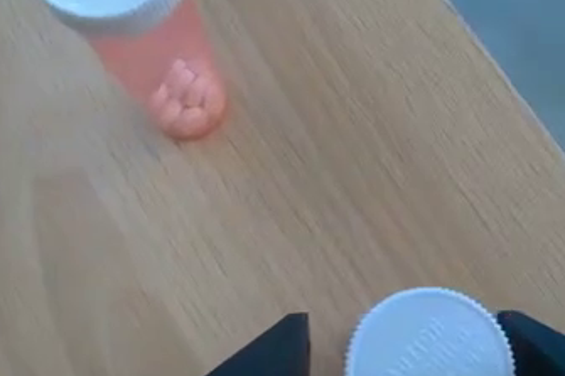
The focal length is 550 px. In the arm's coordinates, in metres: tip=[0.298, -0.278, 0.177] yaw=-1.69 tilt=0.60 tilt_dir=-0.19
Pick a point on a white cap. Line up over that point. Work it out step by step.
White cap: at (429, 373)
Going straight down, the gripper lands at: (413, 332)
Offset right in the picture ≈ -0.001 m
Offset up in the picture ≈ -0.008 m
Picture right, in the arm's axes = (cos(yaw), sin(yaw)) = (cos(-1.69), sin(-1.69)) = (-0.119, -0.993)
Picture up, in the arm's axes = (-sin(yaw), cos(yaw)) = (0.993, -0.119)
Move = offset right × picture right + offset up × picture up = -0.001 × (-0.119, -0.993) + (-0.008) × (0.993, -0.119) = (-0.008, 0.002) m
New position = tip + move = (0.298, -0.278) + (-0.008, 0.002) = (0.290, -0.276) m
Distance to move = √((-0.008)² + 0.002²) = 0.008 m
Already lined up (within 0.02 m)? 0.008 < 0.02, so yes
